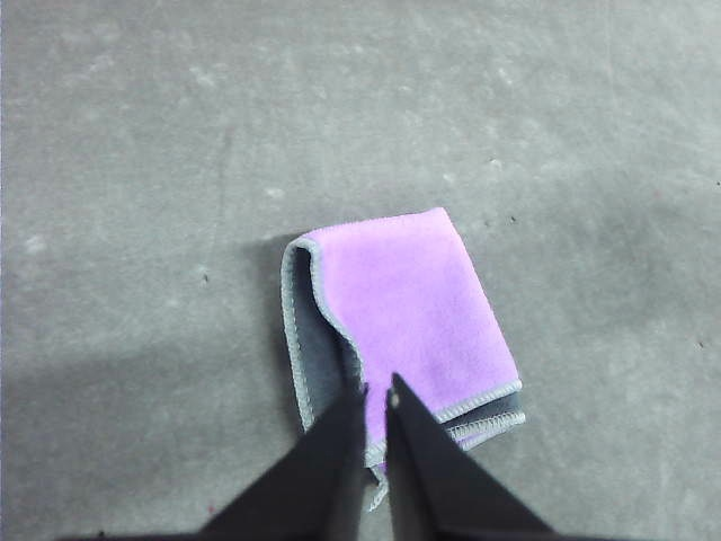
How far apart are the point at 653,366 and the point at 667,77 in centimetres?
34.4

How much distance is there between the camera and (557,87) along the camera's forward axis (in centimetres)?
46.3

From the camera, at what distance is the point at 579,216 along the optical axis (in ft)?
1.313

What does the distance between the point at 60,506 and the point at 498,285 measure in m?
0.264

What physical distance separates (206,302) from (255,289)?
2.6 cm

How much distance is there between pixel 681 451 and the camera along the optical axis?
340 mm

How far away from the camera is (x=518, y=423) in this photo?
30.1 cm

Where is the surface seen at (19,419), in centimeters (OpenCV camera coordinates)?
(-15.2, 6.4, 22.0)

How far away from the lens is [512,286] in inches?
13.61

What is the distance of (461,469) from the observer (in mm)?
84

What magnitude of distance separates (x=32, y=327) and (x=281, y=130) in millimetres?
180

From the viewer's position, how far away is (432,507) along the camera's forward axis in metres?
0.073

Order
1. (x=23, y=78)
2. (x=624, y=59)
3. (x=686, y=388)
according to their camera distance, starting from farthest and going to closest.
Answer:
(x=624, y=59) → (x=686, y=388) → (x=23, y=78)

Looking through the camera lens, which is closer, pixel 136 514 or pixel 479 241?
pixel 136 514

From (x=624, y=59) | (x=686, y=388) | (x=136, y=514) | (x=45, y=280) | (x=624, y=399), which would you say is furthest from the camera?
(x=624, y=59)

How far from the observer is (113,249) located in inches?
10.39

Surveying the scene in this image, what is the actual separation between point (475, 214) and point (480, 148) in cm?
6.3

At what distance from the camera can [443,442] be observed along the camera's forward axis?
3.66 inches

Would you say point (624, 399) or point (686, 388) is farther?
point (686, 388)

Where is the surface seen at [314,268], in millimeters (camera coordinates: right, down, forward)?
(-32, -1, 268)

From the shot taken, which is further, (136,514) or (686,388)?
(686,388)

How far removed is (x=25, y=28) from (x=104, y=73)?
0.168ft

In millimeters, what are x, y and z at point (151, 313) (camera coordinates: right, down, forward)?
(-112, 22, 258)
